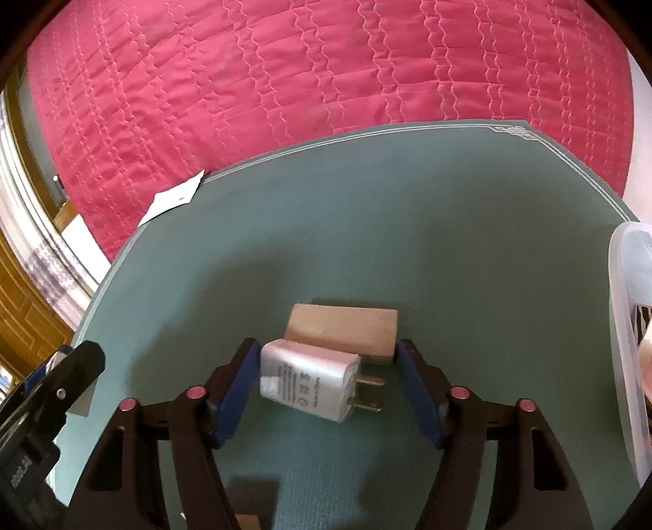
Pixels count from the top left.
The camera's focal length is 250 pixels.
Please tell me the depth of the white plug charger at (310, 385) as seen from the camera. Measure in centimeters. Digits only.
10.1
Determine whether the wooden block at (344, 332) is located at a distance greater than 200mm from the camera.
no
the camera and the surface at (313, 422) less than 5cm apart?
no
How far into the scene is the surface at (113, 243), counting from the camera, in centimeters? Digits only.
56.7
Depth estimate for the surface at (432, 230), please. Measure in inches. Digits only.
7.0
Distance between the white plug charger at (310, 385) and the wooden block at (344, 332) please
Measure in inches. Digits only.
1.4
